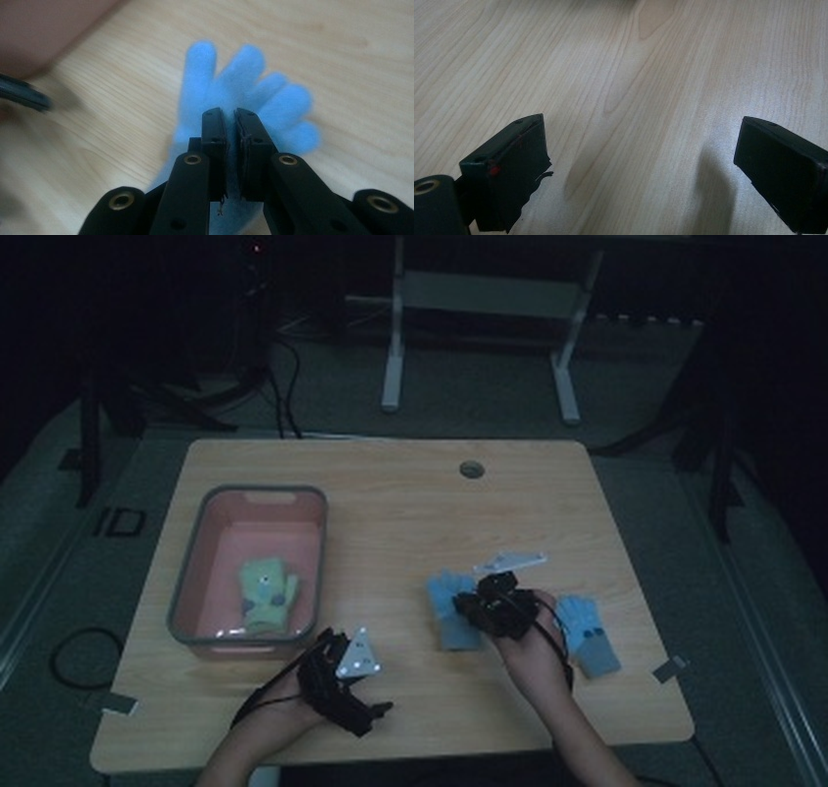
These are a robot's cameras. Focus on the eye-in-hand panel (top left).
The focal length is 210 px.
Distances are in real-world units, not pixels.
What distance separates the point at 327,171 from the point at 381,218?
11.2 centimetres

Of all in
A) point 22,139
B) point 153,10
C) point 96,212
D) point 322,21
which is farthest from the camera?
point 153,10

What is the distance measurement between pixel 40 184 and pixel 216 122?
6.56 inches

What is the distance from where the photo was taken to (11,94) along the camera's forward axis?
0.494 ft

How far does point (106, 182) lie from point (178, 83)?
0.10 metres

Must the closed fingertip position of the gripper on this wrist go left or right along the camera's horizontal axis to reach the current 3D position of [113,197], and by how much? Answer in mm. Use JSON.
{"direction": "left", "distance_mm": 35}

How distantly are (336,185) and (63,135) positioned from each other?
0.22 m

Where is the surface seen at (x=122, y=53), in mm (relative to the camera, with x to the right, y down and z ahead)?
(-87, -66, 220)

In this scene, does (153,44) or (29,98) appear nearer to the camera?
(29,98)

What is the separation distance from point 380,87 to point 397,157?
5.9 centimetres

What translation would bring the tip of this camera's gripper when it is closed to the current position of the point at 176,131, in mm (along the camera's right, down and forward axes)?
(-34, 5, 62)

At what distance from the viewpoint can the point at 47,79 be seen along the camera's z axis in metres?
0.21

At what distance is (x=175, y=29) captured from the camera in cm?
22.6

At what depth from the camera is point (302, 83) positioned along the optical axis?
185 millimetres

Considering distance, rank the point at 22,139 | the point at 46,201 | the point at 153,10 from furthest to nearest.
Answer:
the point at 153,10 > the point at 22,139 > the point at 46,201

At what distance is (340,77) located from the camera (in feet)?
0.60

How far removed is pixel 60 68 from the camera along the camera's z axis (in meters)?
0.22

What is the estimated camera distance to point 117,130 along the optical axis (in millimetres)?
184

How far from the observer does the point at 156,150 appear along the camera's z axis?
17.3cm

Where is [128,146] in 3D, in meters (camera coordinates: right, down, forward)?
(-0.065, 0.024, 0.176)

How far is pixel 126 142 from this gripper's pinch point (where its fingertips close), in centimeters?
10.2

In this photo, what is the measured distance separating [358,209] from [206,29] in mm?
207

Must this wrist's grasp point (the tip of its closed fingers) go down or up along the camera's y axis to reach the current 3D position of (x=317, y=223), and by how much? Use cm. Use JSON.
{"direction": "down", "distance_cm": 1.7}

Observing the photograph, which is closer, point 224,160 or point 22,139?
point 224,160

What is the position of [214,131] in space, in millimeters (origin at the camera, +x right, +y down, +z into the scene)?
(3, 6, 88)

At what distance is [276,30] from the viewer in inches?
8.36

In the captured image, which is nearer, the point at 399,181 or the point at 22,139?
the point at 399,181
